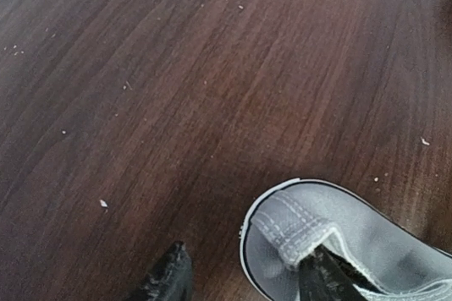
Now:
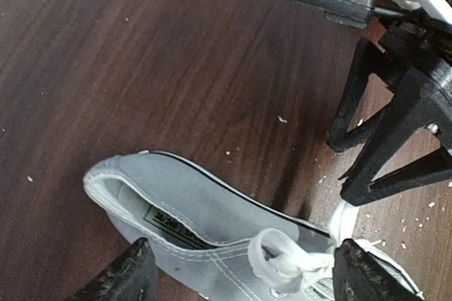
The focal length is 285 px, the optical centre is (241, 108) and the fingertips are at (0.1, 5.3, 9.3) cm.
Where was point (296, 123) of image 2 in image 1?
[437, 147]
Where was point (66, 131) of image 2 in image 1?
[162, 142]
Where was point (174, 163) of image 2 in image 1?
[345, 197]
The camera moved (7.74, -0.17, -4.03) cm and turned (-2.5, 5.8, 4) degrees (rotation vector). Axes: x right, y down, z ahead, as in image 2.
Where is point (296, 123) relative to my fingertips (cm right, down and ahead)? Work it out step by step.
Same point in image 1: (437, 147)
Lens distortion: too large to triangulate
Estimated depth ≈ 22.0 cm
Right of the camera = (x - centre x) * depth / focal length = (296 - 241) * 22.0 / 285 = 4.2 cm
Down from the camera = (y - centre y) * depth / focal length = (123 - 108) * 22.0 / 285 = 1.2 cm
From the fingertips = (right, down, depth) - fingertips = (4.2, 1.2, 22.0) - (0.1, 5.3, 9.3) = (4.1, -4.1, 12.7) cm
Between the fingers? no
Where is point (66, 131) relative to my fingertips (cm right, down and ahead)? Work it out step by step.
Same point in image 1: (162, 142)
Lens distortion: too large to triangulate
Estimated depth ≈ 19.5 cm
Right of the camera ≈ -13.8 cm
Down from the camera ≈ 1.8 cm
From the fingertips = (right, down, depth) - fingertips = (-13.8, 1.8, 19.5) - (0.1, 5.3, 9.3) = (-13.9, -3.5, 10.2) cm
Between the fingers? no
